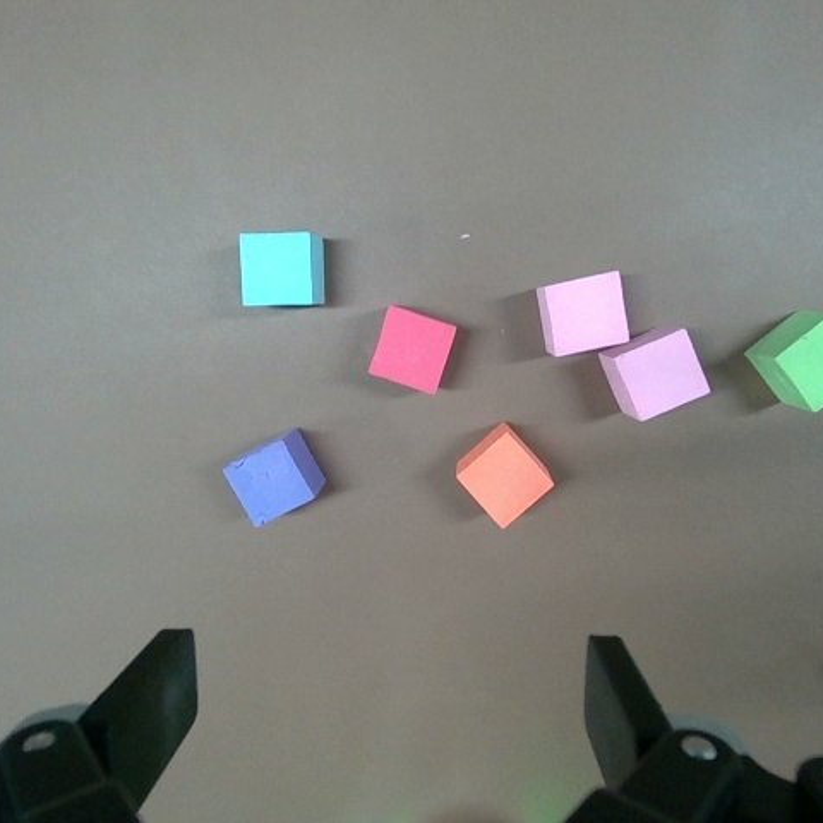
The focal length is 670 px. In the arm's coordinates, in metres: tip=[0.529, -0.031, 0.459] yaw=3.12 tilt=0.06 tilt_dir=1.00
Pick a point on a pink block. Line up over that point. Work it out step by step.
Pink block: at (655, 372)
Going straight down, the gripper lands at: (439, 415)
Gap right in the image ~ 0.183 m
Gap up in the image ~ 0.042 m
Image right, in the arm's axes = (cos(yaw), sin(yaw)) = (cos(3.12), sin(3.12)) = (-1.000, 0.022)
Image up, in the arm's axes = (-sin(yaw), cos(yaw)) = (-0.022, -1.000)
Move = gap right * image right + gap up * image up = 0.183 * (-1.000, 0.022) + 0.042 * (-0.022, -1.000) = (-0.184, -0.038) m
New position = tip + move = (0.529, -0.031) + (-0.184, -0.038) = (0.345, -0.069) m
Distance to move = sqrt((-0.184)**2 + (-0.038)**2) = 0.188 m
Already lined up (within 0.02 m)? 0.188 >= 0.02, so no
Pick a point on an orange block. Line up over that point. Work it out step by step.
Orange block: at (503, 475)
Going straight down, the gripper lands at: (439, 415)
Gap right in the image ~ 0.056 m
Gap up in the image ~ -0.045 m
Image right, in the arm's axes = (cos(yaw), sin(yaw)) = (cos(3.12), sin(3.12)) = (-1.000, 0.022)
Image up, in the arm's axes = (-sin(yaw), cos(yaw)) = (-0.022, -1.000)
Move = gap right * image right + gap up * image up = 0.056 * (-1.000, 0.022) + (-0.045) * (-0.022, -1.000) = (-0.055, 0.046) m
New position = tip + move = (0.529, -0.031) + (-0.055, 0.046) = (0.474, 0.015) m
Distance to move = sqrt((-0.055)**2 + 0.046**2) = 0.072 m
Already lined up (within 0.02 m)? 0.072 >= 0.02, so no
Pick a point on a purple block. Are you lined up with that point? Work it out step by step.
Purple block: at (275, 479)
Going straight down, the gripper lands at: (439, 415)
Gap right in the image ~ -0.142 m
Gap up in the image ~ -0.046 m
Image right, in the arm's axes = (cos(yaw), sin(yaw)) = (cos(3.12), sin(3.12)) = (-1.000, 0.022)
Image up, in the arm's axes = (-sin(yaw), cos(yaw)) = (-0.022, -1.000)
Move = gap right * image right + gap up * image up = -0.142 * (-1.000, 0.022) + (-0.046) * (-0.022, -1.000) = (0.143, 0.043) m
New position = tip + move = (0.529, -0.031) + (0.143, 0.043) = (0.672, 0.012) m
Distance to move = sqrt(0.143**2 + 0.043**2) = 0.149 m
Lined up (within 0.02 m)? 0.149 >= 0.02, so no
